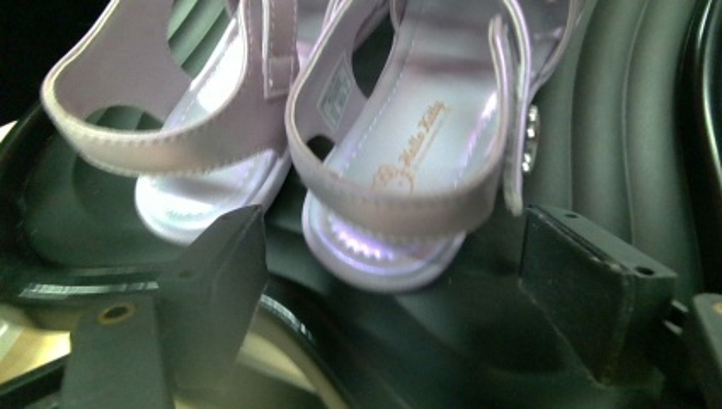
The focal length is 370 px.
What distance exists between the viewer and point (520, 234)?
0.13 meters

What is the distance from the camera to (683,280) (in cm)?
11.4

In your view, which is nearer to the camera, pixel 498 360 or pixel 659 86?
pixel 498 360

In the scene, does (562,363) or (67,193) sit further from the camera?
(67,193)

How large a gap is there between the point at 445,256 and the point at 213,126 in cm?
7.8

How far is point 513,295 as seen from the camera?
0.388 ft

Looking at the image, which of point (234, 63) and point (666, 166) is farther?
point (234, 63)

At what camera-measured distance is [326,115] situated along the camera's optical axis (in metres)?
0.12

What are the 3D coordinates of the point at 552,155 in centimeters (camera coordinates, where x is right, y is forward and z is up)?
(7.3, 14.0, 1.8)

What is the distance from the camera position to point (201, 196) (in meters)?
0.13

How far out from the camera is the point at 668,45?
146 mm

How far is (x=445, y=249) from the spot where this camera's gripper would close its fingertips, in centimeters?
2.0

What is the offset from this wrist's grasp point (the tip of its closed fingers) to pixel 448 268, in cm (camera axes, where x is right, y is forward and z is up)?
(2.0, 1.0, -1.5)

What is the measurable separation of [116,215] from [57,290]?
0.04 meters

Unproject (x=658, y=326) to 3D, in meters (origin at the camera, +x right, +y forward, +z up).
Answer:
(0.054, 0.066, -0.022)

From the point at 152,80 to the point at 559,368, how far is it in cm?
15.7

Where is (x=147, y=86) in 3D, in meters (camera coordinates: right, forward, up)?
(-0.074, 0.127, 0.041)

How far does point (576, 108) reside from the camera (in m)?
0.15

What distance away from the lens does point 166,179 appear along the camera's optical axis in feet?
0.43

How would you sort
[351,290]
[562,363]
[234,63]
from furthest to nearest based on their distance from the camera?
[234,63] → [351,290] → [562,363]

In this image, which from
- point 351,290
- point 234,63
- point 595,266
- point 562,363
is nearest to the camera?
point 595,266

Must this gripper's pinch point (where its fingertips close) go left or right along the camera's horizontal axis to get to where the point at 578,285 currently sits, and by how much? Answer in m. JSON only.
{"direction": "right", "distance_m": 0.036}

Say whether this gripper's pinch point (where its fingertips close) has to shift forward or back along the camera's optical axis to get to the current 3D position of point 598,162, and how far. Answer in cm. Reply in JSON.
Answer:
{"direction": "forward", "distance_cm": 2.2}

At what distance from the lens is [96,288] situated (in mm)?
98

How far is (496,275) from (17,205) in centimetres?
18.7

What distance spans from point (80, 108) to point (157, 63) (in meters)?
0.03

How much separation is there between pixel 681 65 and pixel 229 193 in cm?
17.6
